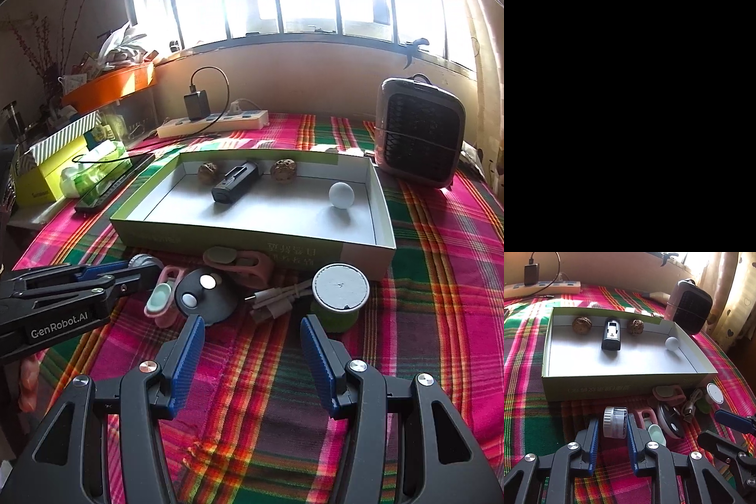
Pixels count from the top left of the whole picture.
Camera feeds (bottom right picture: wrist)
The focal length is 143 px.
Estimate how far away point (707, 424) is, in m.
0.159
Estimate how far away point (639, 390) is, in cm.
14.9
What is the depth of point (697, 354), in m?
0.220
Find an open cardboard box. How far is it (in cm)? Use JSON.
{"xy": [612, 386], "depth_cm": 13.2}
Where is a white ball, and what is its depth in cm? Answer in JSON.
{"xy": [672, 343], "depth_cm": 23.1}
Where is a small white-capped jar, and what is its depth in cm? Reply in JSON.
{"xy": [615, 422], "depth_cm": 10.5}
